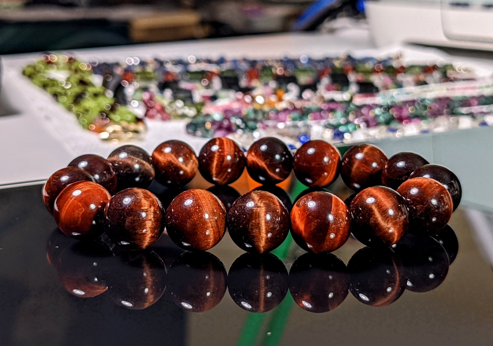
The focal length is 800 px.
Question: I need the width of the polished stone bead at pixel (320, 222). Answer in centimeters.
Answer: Approx. 1.2 cm.

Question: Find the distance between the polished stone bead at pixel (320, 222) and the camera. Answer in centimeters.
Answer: Approx. 15.7 cm.

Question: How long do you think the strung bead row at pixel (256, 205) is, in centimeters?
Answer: Approx. 8.5 cm.

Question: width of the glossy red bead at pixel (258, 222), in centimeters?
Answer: Approx. 1.2 cm.

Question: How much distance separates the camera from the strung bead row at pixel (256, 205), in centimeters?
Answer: Approx. 15.9 cm.

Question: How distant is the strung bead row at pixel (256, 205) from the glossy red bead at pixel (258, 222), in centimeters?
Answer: Approx. 0.3 cm.

